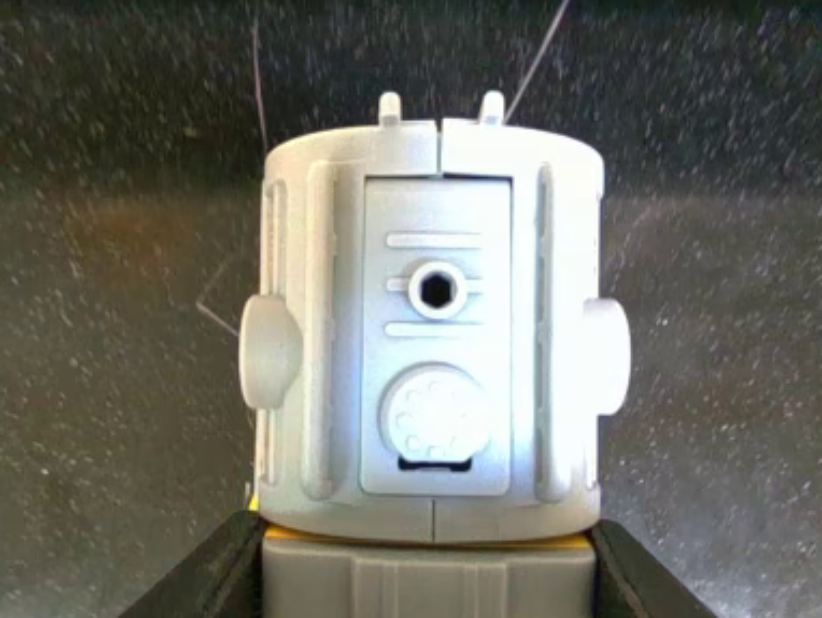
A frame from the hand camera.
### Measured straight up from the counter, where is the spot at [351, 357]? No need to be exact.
14 centimetres.

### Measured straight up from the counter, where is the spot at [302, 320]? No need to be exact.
13 centimetres.

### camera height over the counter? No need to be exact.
22 centimetres.

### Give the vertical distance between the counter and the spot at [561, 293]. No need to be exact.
14 centimetres.

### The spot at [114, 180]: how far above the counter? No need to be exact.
0 centimetres.

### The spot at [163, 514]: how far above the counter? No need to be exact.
0 centimetres.

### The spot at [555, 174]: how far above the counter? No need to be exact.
14 centimetres.

